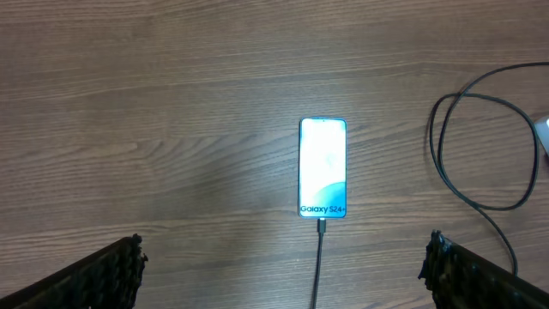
side shift to align with the phone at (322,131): right: 77 mm
the phone along-axis offset from fingertips: 349 mm
